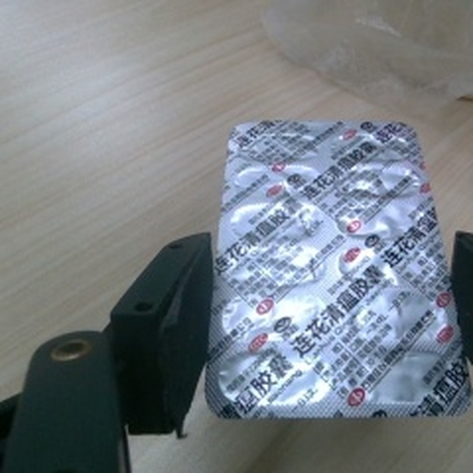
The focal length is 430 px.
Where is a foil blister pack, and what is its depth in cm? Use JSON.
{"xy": [336, 343], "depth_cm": 8.8}
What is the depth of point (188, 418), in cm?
12.9
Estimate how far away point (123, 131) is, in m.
0.20
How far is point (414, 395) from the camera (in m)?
0.08
